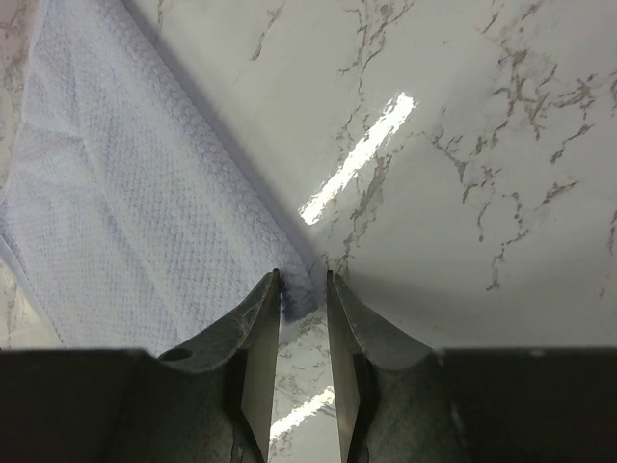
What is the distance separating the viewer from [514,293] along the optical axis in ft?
0.385

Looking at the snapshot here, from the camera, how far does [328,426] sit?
167mm

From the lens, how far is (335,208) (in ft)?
0.482

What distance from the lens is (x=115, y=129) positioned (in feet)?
0.681

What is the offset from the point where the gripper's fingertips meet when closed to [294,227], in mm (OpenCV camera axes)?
(-3, -23, 10)

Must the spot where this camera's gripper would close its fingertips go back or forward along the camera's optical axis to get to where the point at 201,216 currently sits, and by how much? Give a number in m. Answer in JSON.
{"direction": "forward", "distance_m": 0.032}

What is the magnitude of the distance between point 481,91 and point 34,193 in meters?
0.298

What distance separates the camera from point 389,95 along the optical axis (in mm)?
129

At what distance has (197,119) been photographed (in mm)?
177

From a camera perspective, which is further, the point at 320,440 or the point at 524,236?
the point at 320,440

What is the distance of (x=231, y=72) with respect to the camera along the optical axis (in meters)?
0.165

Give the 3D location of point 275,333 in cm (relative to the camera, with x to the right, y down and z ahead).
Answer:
(-1.1, 3.5, 12.9)

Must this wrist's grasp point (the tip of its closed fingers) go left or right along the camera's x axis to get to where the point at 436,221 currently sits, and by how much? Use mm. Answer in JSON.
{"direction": "right", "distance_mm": 46}

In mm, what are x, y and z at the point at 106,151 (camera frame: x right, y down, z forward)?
(-114, -46, 214)

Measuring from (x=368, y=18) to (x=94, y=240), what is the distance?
201 mm

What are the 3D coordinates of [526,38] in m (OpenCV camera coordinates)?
(0.062, -0.055, 0.105)

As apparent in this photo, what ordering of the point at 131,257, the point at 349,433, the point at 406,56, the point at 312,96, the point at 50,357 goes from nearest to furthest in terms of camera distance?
the point at 50,357, the point at 349,433, the point at 406,56, the point at 312,96, the point at 131,257

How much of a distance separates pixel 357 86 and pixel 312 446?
15.7 cm

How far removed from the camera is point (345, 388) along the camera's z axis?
0.090m

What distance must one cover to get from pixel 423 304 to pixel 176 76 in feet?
0.508

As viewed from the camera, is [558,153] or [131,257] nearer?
[558,153]

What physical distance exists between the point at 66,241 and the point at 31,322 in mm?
145

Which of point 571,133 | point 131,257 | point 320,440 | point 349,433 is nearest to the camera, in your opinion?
point 349,433

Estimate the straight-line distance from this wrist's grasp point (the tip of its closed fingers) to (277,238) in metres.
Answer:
0.024

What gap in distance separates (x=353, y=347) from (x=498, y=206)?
0.227 feet

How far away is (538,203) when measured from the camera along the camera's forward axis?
0.110 metres
